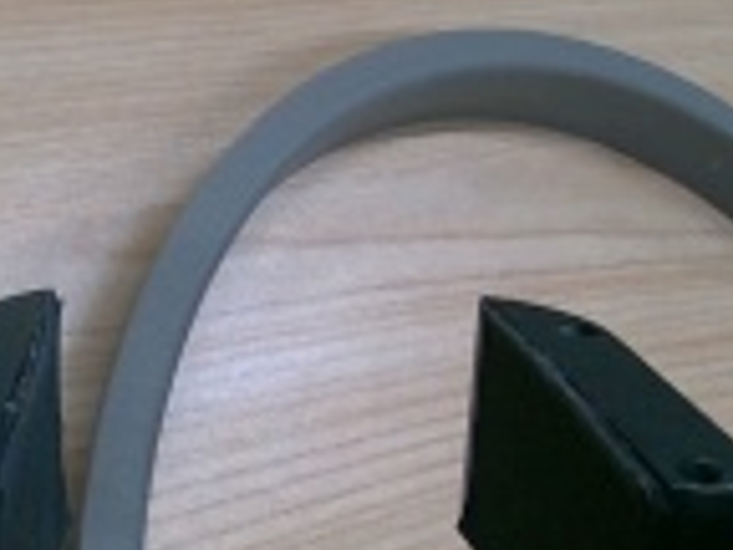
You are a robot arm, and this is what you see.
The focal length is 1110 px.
**Which object has the greater depth, pixel 430,521 or pixel 593,73?**
Of pixel 430,521 and pixel 593,73, the one with the larger depth is pixel 593,73.

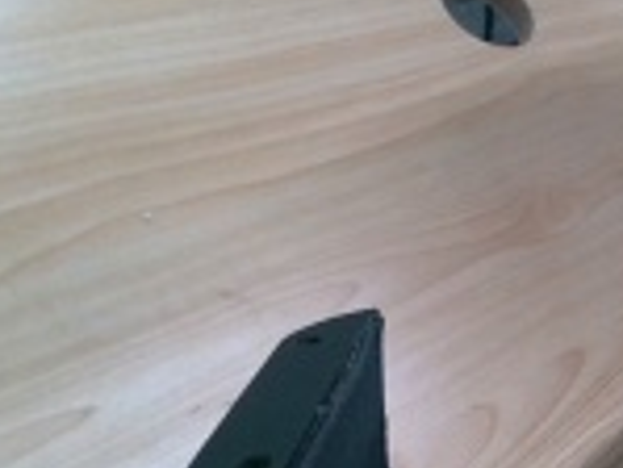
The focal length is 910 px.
**Which object has the greater depth, pixel 60,378 or pixel 378,10?**
Of pixel 60,378 and pixel 378,10, the one with the larger depth is pixel 378,10.

